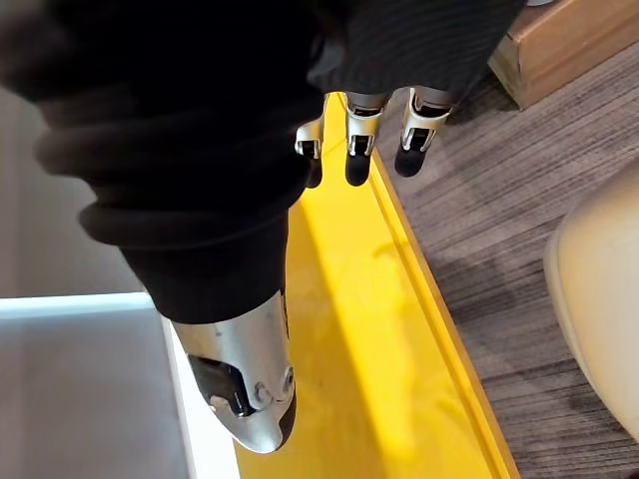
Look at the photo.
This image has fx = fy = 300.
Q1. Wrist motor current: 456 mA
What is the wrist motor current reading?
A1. 456 mA

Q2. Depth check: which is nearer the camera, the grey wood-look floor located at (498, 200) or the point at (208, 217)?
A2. The point at (208, 217).

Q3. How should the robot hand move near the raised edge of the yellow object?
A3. Slowly, keeping the fingers clear of the edge.

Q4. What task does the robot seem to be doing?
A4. Unclear; perhaps reaching over a yellow surface.

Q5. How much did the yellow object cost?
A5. Can't tell from the photo.

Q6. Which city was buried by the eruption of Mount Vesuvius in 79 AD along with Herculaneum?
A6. Pompeii was buried by the eruption along with Herculaneum.

